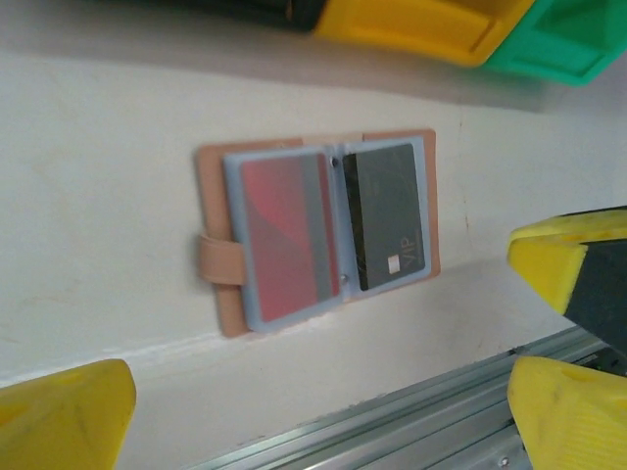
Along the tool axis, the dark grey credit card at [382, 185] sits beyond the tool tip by 6.3 in.
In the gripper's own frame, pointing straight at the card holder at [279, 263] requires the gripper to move down.
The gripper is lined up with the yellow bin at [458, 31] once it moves 3.0 in to the right and 3.2 in up.
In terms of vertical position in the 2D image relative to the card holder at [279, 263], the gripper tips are further down.
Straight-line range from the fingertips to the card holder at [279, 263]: 4.6 in.
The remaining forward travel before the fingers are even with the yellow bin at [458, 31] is 6.8 in.
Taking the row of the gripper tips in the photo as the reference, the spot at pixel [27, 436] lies below it.
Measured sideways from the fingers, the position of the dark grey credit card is 1.6 in to the right.
